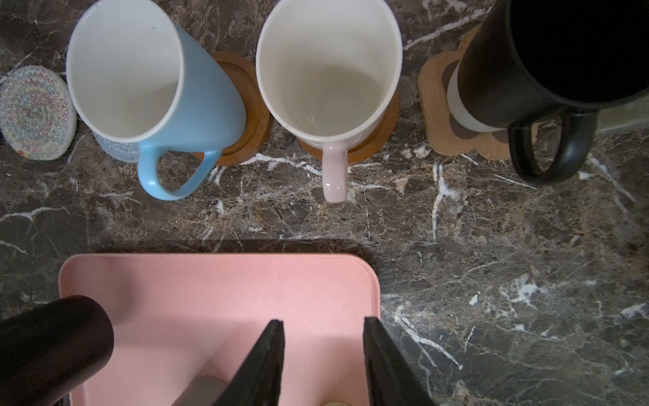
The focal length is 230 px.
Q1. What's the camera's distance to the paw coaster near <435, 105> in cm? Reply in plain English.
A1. I'd estimate 21.6 cm.

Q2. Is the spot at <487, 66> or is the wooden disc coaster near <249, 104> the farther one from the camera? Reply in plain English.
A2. My answer is the wooden disc coaster near <249, 104>.

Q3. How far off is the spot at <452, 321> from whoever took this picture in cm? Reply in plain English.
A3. Roughly 23.1 cm from the viewpoint.

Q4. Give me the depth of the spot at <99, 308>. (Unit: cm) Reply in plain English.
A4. Close to 22.9 cm.

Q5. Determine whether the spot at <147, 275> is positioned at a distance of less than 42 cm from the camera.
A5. yes

